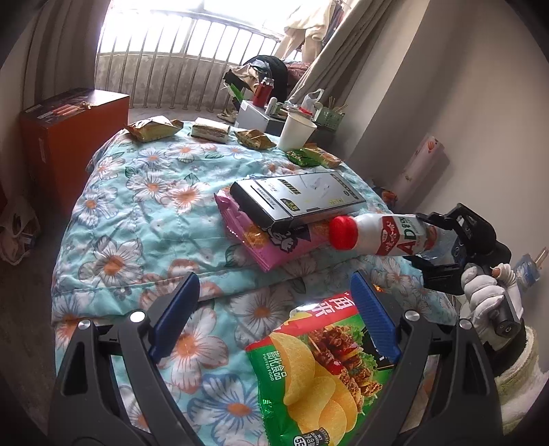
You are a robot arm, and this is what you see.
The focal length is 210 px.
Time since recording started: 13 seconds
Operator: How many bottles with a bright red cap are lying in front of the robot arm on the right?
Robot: Just one.
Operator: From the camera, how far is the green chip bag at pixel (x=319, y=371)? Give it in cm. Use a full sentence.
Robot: As far as I can tell, the green chip bag at pixel (x=319, y=371) is 13.1 cm from the camera.
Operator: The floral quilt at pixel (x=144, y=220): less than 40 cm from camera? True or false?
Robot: true
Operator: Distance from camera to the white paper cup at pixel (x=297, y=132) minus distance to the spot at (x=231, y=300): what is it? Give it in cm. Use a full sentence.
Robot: Measured from the camera, the white paper cup at pixel (x=297, y=132) sits behind the spot at (x=231, y=300) by 24.9 cm.
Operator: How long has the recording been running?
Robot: 13 seconds.
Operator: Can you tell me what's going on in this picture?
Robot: A gripper's camera looks over a bed with a flowered cover, scattered with snack packets and other items, while another robotic gripper reaches in from the right near a red-capped bottle.
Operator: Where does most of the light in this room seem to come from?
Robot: Most of it looks like daylight coming through the bright window at the back.
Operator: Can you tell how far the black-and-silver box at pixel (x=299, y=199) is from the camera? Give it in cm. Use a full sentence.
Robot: Relative to the camera, the black-and-silver box at pixel (x=299, y=199) sits at a depth of 24.7 cm.
